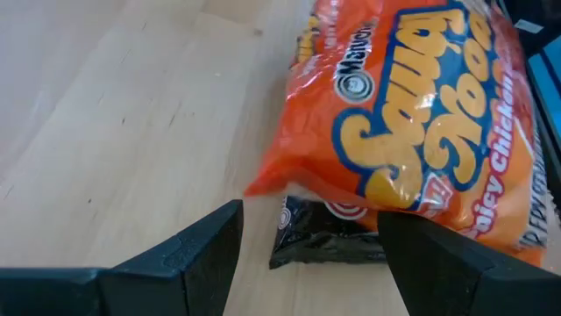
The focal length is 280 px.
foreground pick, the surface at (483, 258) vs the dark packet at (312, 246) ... surface at (483, 258)
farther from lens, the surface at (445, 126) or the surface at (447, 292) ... surface at (445, 126)
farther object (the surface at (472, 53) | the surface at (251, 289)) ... surface at (251, 289)
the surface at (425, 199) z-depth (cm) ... 8.5
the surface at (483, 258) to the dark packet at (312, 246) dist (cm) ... 7.4
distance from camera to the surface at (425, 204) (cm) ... 8.5
